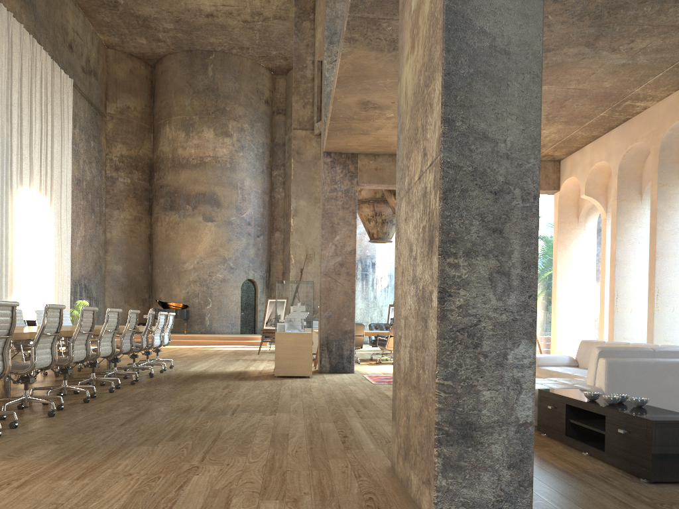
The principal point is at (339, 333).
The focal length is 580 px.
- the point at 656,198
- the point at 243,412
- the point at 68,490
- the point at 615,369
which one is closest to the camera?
the point at 68,490

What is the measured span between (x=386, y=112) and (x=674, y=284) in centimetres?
450

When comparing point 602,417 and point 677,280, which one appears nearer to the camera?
point 602,417

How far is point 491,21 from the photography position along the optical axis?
2.51 metres

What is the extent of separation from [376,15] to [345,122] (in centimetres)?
301

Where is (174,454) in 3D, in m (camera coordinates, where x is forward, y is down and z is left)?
(3.86, 0.81, 1.10)

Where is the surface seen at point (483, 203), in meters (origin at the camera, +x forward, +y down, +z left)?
(2.53, -0.56, -0.63)

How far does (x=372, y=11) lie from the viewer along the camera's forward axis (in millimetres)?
5526

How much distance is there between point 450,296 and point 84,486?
2.17 meters

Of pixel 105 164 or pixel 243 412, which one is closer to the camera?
pixel 243 412

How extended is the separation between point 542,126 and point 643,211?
6.42 feet

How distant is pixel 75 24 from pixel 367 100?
16.9 m

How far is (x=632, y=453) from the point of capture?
3503mm

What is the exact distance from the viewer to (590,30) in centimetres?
581

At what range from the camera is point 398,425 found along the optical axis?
3425 mm

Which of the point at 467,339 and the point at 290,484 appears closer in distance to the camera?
the point at 467,339

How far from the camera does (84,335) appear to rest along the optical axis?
639 centimetres

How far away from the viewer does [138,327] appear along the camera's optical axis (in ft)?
29.9

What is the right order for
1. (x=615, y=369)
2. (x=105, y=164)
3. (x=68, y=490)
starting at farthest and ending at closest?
(x=105, y=164)
(x=615, y=369)
(x=68, y=490)

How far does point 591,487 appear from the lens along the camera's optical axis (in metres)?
3.25

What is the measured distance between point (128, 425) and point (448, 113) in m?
3.72

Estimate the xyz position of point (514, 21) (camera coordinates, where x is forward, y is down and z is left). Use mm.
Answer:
(2522, -1350, -759)

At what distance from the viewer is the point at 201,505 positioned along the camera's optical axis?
282 cm
